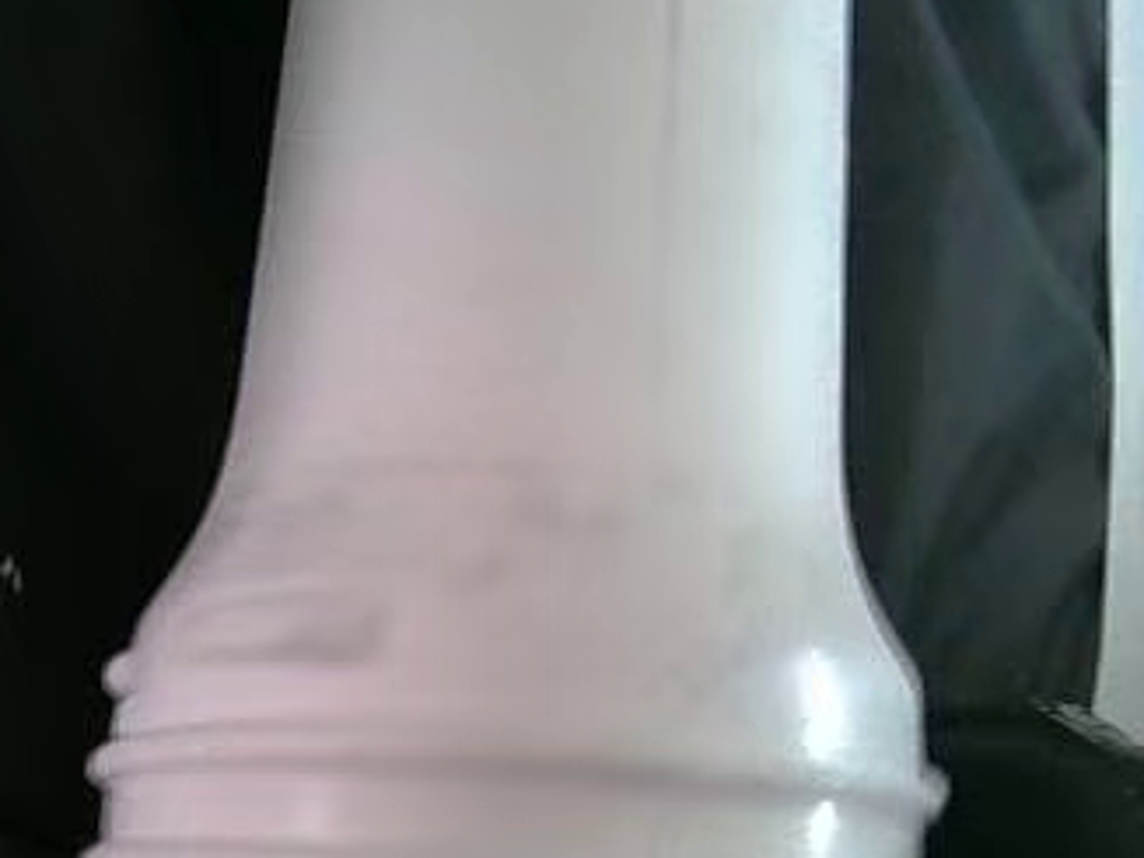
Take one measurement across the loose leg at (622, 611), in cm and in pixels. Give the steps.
Actual size ≈ 4.1 cm
Edges: (165, 590), (884, 624)
Apparent size = √((884 - 165)² + (624 - 590)²) = 720 px
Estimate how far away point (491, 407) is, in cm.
7.2
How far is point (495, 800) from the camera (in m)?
0.067
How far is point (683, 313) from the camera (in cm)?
7.5
